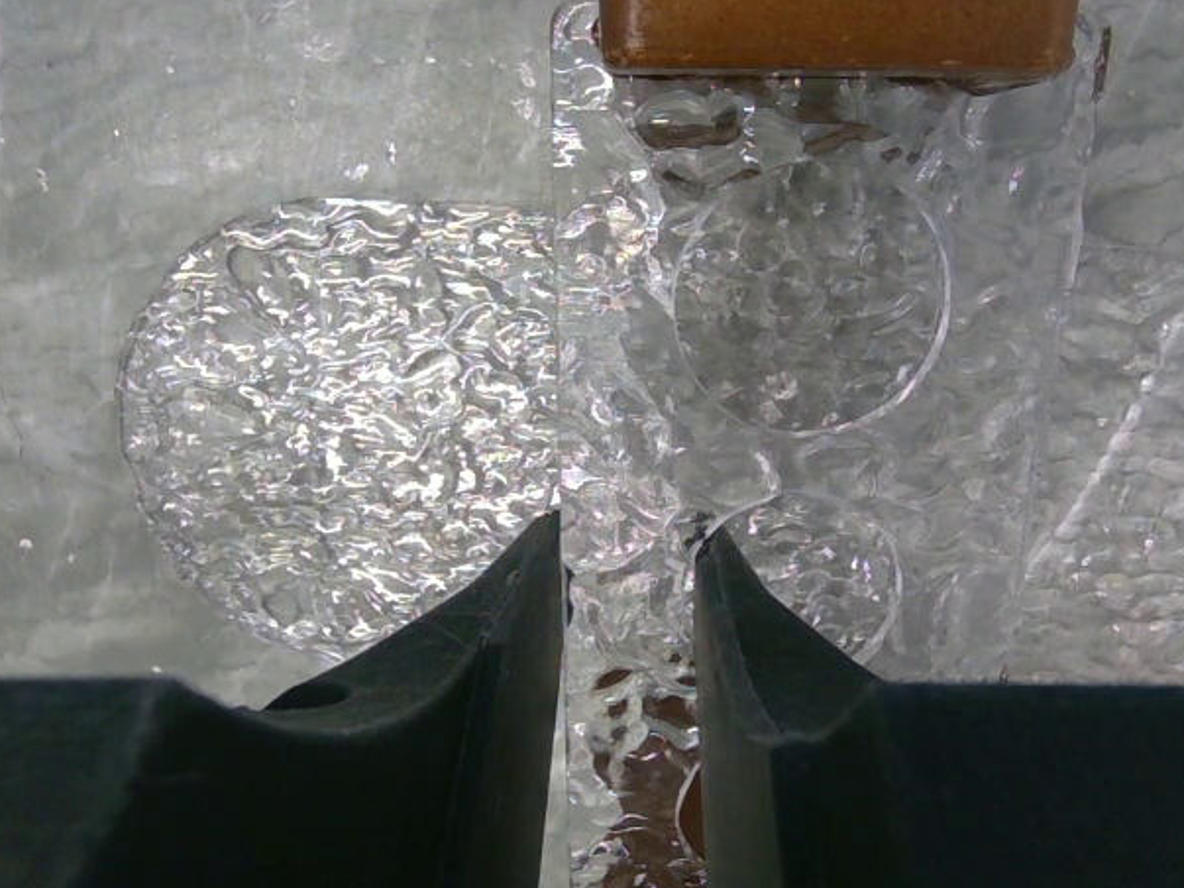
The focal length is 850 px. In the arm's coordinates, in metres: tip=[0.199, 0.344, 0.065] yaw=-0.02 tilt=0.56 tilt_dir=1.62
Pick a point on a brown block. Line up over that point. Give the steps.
Brown block: pixel (837, 10)
Where the gripper would land: (630, 537)
Gap right in the picture: about 0.027 m
Gap up in the picture: about 0.081 m
Picture right, in the arm's axes = (cos(yaw), sin(yaw)) = (cos(-0.02), sin(-0.02)) = (1.000, -0.020)
Picture up, in the arm's axes = (-sin(yaw), cos(yaw)) = (0.020, 1.000)
Move = gap right * picture right + gap up * picture up = 0.027 * (1.000, -0.020) + 0.081 * (0.020, 1.000) = (0.029, 0.080) m
New position = tip + move = (0.199, 0.344) + (0.029, 0.080) = (0.228, 0.424) m
Distance to move = sqrt(0.029^2 + 0.080^2) = 0.085 m
Lined up to begin with (within 0.02 m)? 0.085 >= 0.02, so no
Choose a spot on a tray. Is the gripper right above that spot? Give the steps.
Tray: pixel (328, 415)
Where the gripper would land: (630, 537)
Gap right in the picture: about -0.075 m
Gap up in the picture: about 0.005 m
Picture right, in the arm's axes = (cos(yaw), sin(yaw)) = (cos(-0.02), sin(-0.02)) = (1.000, -0.020)
Picture up, in the arm's axes = (-sin(yaw), cos(yaw)) = (0.020, 1.000)
Move = gap right * picture right + gap up * picture up = -0.075 * (1.000, -0.020) + 0.005 * (0.020, 1.000) = (-0.075, 0.007) m
New position = tip + move = (0.199, 0.344) + (-0.075, 0.007) = (0.124, 0.351) m
Distance to move = sqrt((-0.075)^2 + 0.007^2) = 0.075 m
Lined up (within 0.02 m)? 0.075 >= 0.02, so no
